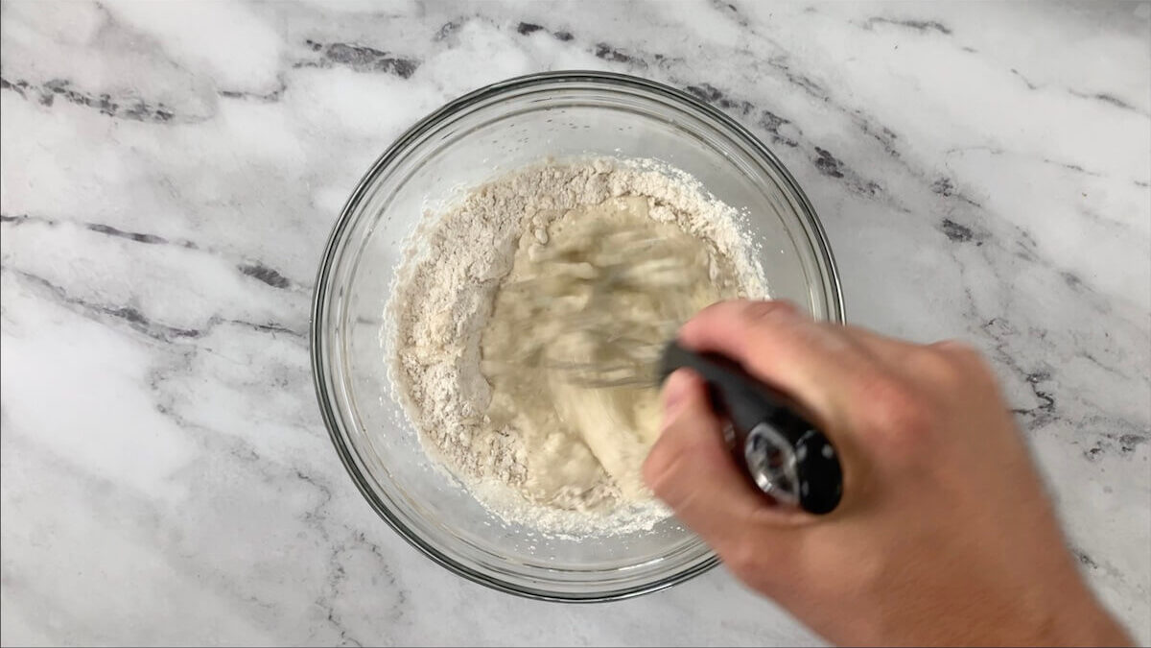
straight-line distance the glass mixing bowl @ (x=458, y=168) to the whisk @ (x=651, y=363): 5.1 inches
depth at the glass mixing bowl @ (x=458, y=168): 20.2 inches
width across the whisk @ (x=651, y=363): 2.1 inches
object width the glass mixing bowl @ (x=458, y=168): 9.3 inches
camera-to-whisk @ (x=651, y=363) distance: 19.4 inches
